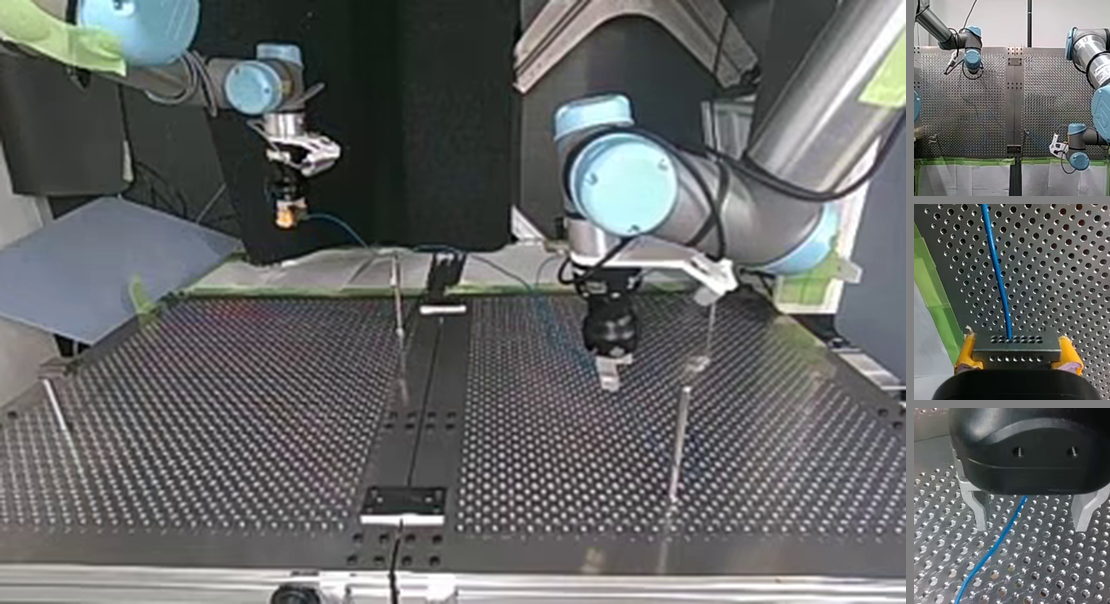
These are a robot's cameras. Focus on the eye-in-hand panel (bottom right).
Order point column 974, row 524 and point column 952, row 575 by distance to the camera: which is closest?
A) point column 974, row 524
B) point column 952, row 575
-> B)
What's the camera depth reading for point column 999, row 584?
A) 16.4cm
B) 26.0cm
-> B)
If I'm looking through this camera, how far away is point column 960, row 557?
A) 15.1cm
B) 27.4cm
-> B)
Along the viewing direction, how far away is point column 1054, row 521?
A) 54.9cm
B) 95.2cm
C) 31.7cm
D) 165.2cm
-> C)
